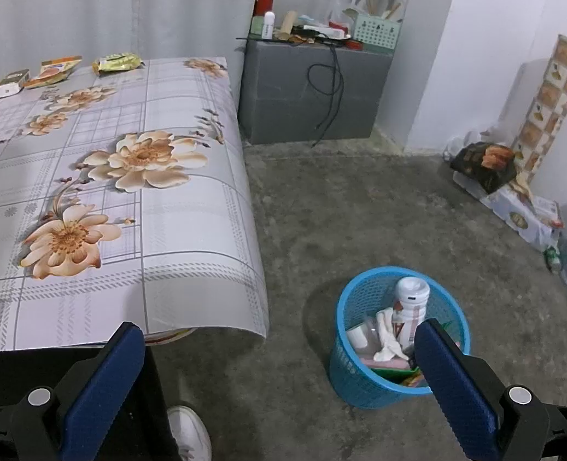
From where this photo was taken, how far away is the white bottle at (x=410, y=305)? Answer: 559 millimetres.
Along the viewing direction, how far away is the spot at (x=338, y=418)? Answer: 596 millimetres.
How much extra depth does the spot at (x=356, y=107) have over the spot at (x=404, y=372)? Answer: 789 millimetres.
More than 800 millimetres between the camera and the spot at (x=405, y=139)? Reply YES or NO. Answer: YES.
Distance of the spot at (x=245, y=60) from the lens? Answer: 1121 millimetres.
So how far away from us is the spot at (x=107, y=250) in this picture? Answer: 229 millimetres.
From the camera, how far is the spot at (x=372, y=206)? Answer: 1092 millimetres.
